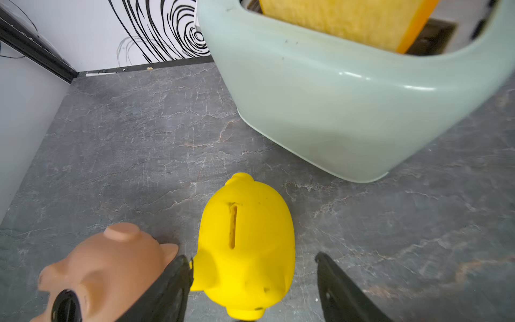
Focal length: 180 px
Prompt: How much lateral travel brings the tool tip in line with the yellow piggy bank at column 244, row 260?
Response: 7 mm to the left

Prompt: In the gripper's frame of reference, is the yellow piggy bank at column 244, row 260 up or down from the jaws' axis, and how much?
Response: 39 mm down

